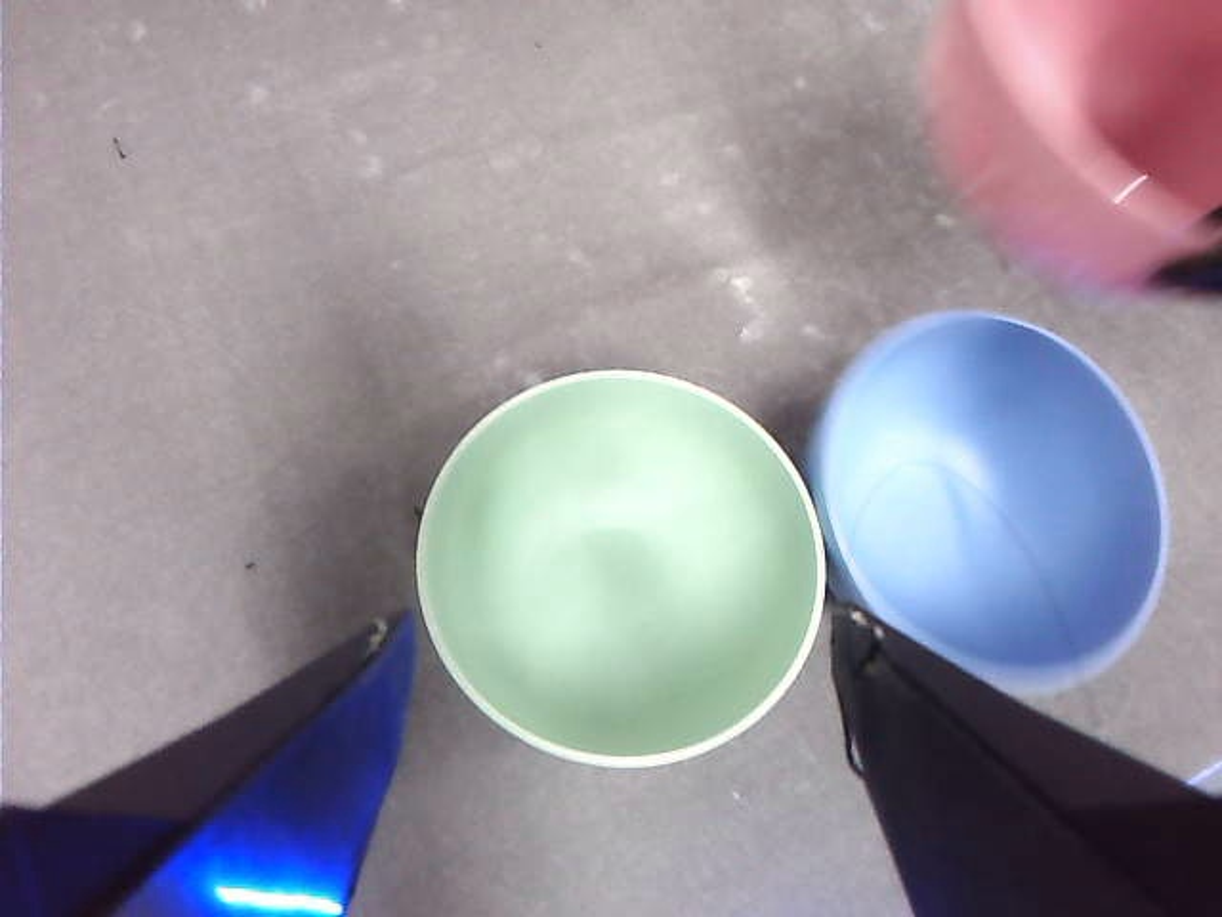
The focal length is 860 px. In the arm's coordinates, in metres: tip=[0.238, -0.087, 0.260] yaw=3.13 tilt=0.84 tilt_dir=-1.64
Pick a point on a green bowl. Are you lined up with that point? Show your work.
Green bowl: pixel (621, 562)
Going straight down, the gripper lands at: (593, 825)
Gap right in the image ≈ 0.012 m
Gap up in the image ≈ 0.108 m
Image right, in the arm's axes = (cos(yaw), sin(yaw)) = (cos(3.13), sin(3.13)) = (-1.000, 0.012)
Image up, in the arm's axes = (-sin(yaw), cos(yaw)) = (-0.012, -1.000)
Move = gap right × image right + gap up × image up = 0.012 × (-1.000, 0.012) + 0.108 × (-0.012, -1.000) = (-0.013, -0.108) m
Goal = tip + move = (0.238, -0.087) + (-0.013, -0.108) = (0.225, -0.195) m
Length of the move = √((-0.013)² + (-0.108)²) = 0.109 m
Lined up (within 0.02 m)? 0.109 ≥ 0.02, so no
